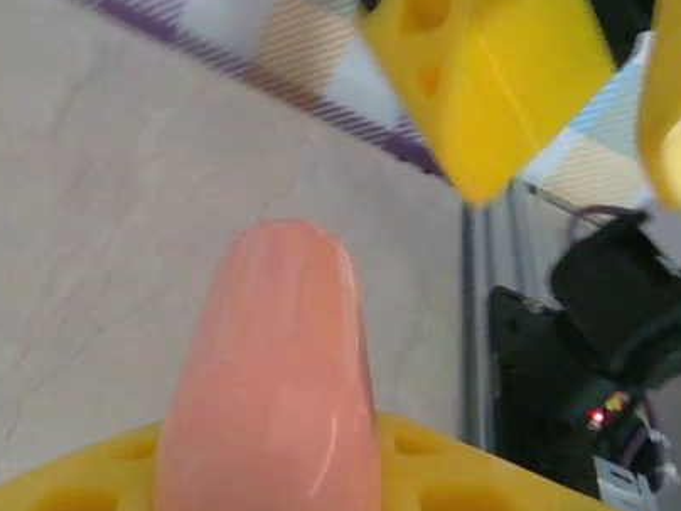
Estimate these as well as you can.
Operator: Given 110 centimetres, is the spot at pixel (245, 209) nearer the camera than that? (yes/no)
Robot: yes
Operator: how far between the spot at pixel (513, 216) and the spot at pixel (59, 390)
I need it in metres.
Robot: around 0.483 metres
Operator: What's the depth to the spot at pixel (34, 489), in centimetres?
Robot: around 6.7 centimetres
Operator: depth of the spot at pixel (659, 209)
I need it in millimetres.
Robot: around 410 millimetres
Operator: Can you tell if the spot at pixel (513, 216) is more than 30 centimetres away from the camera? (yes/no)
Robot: yes
